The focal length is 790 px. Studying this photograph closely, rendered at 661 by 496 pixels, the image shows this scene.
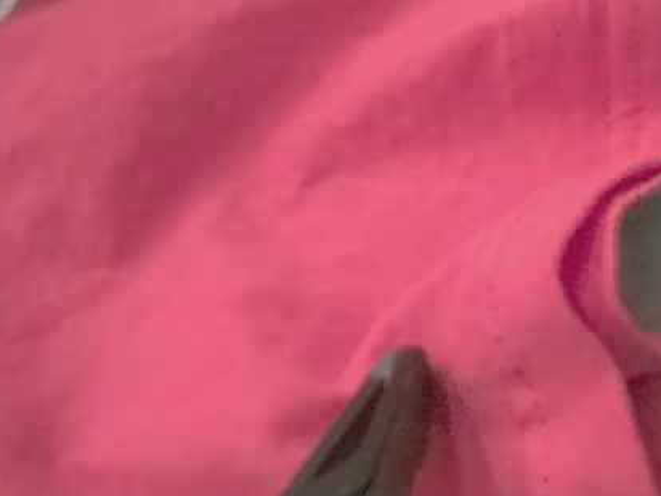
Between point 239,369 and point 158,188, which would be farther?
point 158,188

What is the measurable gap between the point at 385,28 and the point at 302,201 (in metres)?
0.036

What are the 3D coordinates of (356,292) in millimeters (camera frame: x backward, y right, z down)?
(-120, 4, 7)

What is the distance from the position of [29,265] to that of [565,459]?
0.321 ft

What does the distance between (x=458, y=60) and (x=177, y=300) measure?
0.057m

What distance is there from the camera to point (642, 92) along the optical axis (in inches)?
4.46

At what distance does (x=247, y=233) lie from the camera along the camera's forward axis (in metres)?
0.135

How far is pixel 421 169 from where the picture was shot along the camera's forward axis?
0.127 m

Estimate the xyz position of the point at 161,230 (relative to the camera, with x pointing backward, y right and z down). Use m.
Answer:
(-0.145, -0.026, -0.003)

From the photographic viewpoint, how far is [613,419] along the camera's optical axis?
0.086m

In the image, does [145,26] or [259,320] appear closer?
[259,320]

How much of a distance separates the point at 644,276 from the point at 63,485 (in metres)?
0.087

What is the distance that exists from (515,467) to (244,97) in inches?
3.35

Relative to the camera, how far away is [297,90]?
14.7cm

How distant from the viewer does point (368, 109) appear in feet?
0.435

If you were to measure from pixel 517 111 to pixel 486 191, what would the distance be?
1.4cm

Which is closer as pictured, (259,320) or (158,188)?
(259,320)

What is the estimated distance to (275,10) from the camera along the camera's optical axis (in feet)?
0.500

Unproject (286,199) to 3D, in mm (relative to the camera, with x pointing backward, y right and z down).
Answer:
(-136, -6, -8)

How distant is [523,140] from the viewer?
0.121 meters

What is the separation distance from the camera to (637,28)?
0.114m
